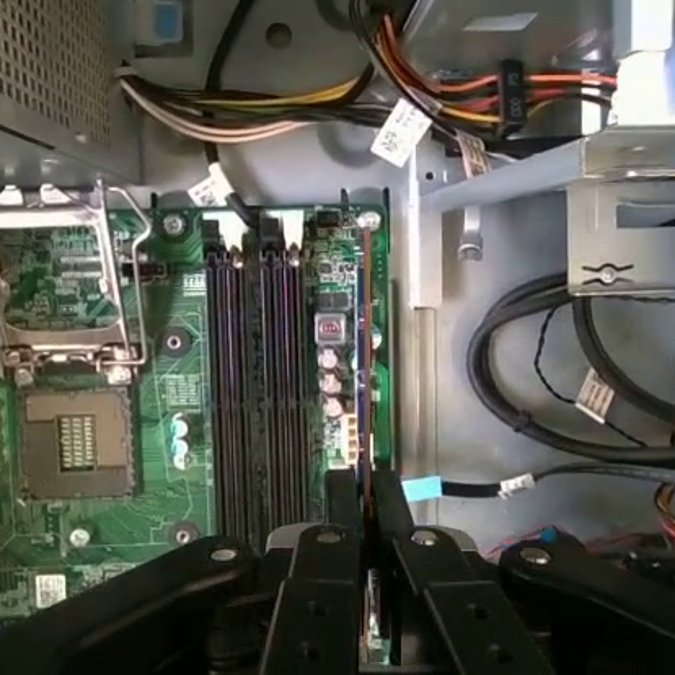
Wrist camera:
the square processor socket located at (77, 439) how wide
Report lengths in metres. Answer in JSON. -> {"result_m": 0.040}
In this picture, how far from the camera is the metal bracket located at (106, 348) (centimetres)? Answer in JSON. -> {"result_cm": 23.2}
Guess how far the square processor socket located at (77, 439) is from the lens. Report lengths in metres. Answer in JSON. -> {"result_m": 0.239}
